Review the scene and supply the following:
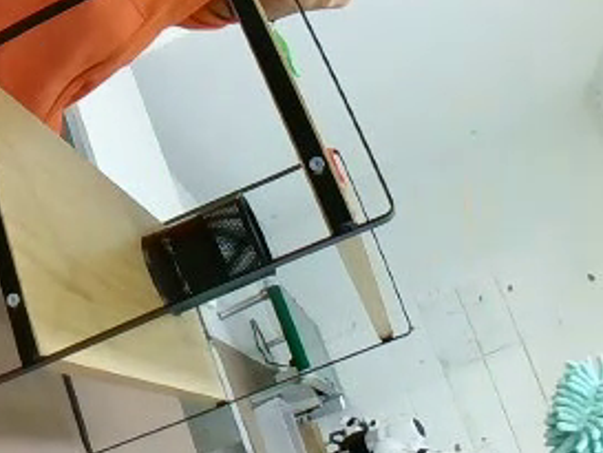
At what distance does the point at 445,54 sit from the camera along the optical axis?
2.81 meters

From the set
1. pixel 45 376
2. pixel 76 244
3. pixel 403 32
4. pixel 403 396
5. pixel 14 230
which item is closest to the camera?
pixel 14 230

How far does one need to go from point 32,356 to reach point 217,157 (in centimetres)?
246.7

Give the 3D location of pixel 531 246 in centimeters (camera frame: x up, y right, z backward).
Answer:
(-7.7, 105.9, -357.5)

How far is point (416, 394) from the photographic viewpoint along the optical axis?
3484 millimetres

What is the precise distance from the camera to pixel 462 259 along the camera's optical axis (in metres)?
3.59

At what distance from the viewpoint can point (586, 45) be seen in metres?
3.09

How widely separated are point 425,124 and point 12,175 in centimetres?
294.5

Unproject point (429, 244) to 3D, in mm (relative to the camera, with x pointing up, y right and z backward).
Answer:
(-74, 587, -3615)

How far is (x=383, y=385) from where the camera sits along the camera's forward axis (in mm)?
3506

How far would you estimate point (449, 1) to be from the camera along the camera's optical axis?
252.0 cm

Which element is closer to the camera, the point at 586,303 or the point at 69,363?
the point at 69,363

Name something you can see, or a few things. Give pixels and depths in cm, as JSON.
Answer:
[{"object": "shelf", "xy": [69, 235], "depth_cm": 50.9}]

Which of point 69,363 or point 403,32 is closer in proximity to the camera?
point 69,363

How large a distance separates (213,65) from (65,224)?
1927 millimetres

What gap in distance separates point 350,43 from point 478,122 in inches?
42.59

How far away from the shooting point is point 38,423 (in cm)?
69.9

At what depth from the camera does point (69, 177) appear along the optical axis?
0.56 metres
